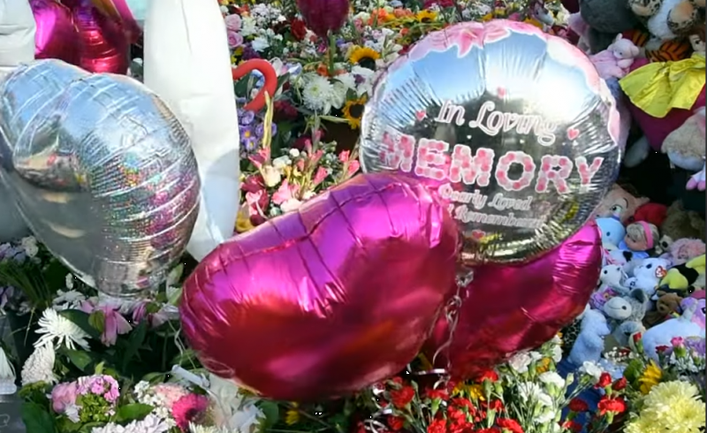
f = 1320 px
**How far does the round memorial balloon at (498, 133) lie from the point of view of this shot? In feet, please. Answer in a sentence.**
The estimated depth of the round memorial balloon at (498, 133) from the camera is 6.6 feet.

**Next: the white teddy bear at (589, 338) or the pink heart-shaped balloon at (326, 290), which is closer to the camera? Answer in a sentence.**
Of the white teddy bear at (589, 338) and the pink heart-shaped balloon at (326, 290), the one in front from the camera's view is the pink heart-shaped balloon.

**Give me the range from the camera to the surface at (652, 233). In feet, please. Answer in a sentence.**
The surface at (652, 233) is at a depth of 10.9 feet.

**How far is the surface at (593, 94) from me, looking through this camera? In feet, please. Answer in a sentence.**
The distance from the camera to the surface at (593, 94) is 6.7 feet.

**Please tell me whether the surface at (172, 69) or the surface at (296, 256) is farther from the camera. Answer in a sentence.**
Out of the surface at (172, 69) and the surface at (296, 256), the one further from the camera is the surface at (172, 69).

**Roughly how far is the round memorial balloon at (498, 133) from the white teddy bear at (589, 338) in the actual scene? In feet, please. Answer in a sentence.**
The distance separating the round memorial balloon at (498, 133) and the white teddy bear at (589, 338) is roughly 2.9 feet.

**How far apart are the pink heart-shaped balloon at (326, 290) and the surface at (593, 94) in real space, point to point? In feet, please. Answer in a sentence.**
The 3D distance between the pink heart-shaped balloon at (326, 290) and the surface at (593, 94) comes to 1.7 feet.

